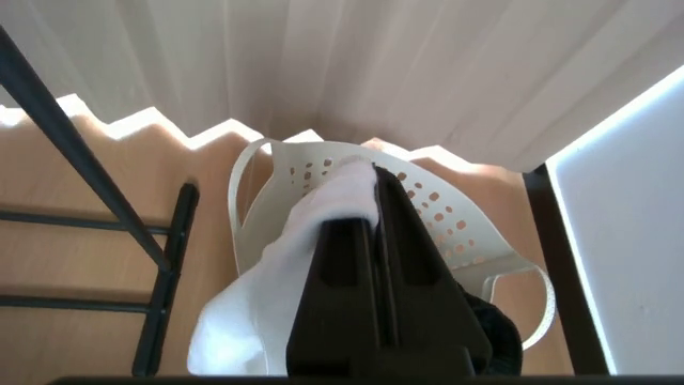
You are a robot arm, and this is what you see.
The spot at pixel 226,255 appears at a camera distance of 0.756 m.
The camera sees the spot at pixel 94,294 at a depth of 0.662 m.
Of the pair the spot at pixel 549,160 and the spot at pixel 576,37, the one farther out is the spot at pixel 549,160.
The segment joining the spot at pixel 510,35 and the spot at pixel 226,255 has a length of 0.722 m.
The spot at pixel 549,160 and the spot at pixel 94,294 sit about 1.189 m from each other.
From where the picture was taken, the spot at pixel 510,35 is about 0.641 m away.
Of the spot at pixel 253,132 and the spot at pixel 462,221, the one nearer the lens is the spot at pixel 462,221.
